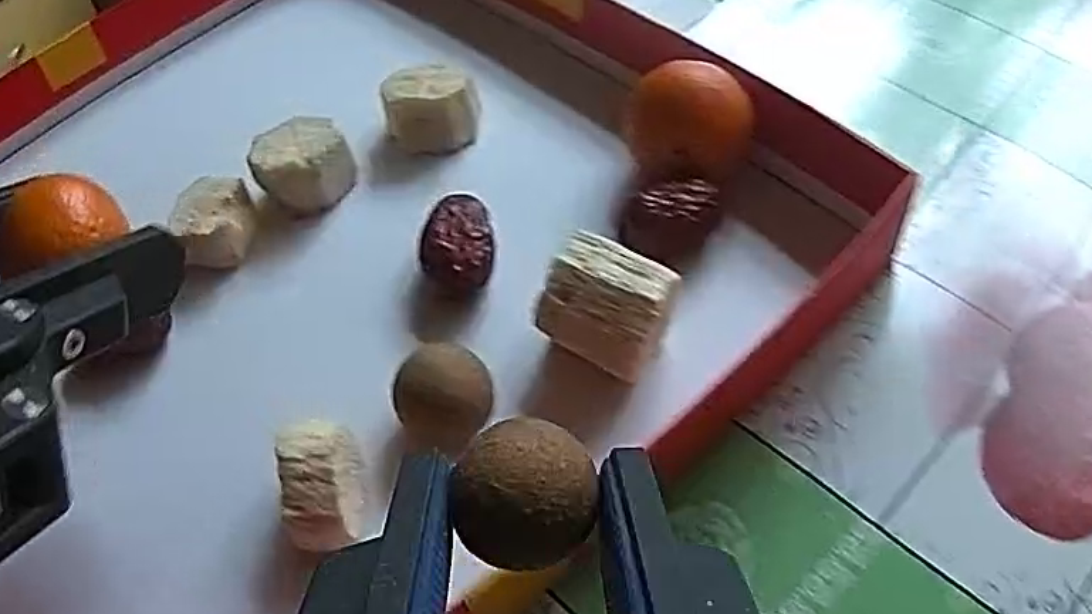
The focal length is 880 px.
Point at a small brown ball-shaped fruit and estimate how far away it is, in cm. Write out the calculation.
Pixel: (523, 495)
Opposite edges: (523, 415), (523, 572)
Apparent size = 572 - 415 = 157 px
True size ≈ 2.1 cm
Distance = focal length · true size / apparent size = 880 · 2.1 / 157 = 11.8 cm
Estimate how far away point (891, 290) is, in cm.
21.4
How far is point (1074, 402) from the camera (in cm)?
18.2
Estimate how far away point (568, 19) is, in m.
0.279
